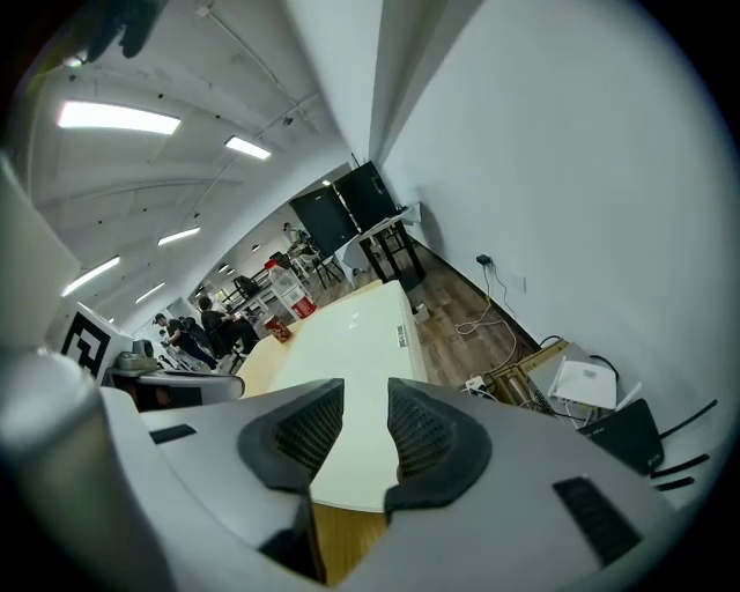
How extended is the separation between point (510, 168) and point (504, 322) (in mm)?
886

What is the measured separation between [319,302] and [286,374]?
2.633 metres

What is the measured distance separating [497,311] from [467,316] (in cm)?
21.4

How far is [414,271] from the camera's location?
2086 millimetres

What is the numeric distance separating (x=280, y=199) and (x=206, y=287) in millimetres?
3673

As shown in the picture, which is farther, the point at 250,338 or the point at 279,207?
the point at 279,207

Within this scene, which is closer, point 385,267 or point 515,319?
point 515,319

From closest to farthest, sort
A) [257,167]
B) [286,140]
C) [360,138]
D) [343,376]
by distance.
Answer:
[343,376] → [360,138] → [286,140] → [257,167]

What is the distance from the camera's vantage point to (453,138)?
22.65 inches

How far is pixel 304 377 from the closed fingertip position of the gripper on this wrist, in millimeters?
170

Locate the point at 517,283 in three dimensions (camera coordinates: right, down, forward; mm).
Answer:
(703, -38, 686)

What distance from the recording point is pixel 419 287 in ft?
5.785

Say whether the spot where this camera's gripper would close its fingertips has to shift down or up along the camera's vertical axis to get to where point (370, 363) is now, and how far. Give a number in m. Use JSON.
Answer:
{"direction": "down", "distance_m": 0.031}

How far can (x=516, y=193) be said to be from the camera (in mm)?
448

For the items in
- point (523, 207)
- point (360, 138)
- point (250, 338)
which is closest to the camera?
point (523, 207)

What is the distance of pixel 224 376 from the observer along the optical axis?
0.455 ft

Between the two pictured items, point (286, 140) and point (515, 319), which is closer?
point (515, 319)

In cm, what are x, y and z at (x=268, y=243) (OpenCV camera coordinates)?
(-286.6, -137.9, 448.3)

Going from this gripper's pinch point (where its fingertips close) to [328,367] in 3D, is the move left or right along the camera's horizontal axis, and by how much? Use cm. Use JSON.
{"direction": "left", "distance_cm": 4.9}

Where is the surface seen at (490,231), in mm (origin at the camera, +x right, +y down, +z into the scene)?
(588, -291, 725)

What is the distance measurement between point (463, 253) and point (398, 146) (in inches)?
41.64

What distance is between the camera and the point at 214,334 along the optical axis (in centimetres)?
197.9

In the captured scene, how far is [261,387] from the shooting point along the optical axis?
374 millimetres

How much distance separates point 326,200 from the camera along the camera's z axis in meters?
1.220

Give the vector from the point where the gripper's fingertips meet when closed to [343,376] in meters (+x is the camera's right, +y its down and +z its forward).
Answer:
(-0.024, 0.050, 0.093)

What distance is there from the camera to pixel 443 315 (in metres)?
1.292

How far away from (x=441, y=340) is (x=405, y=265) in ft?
4.644
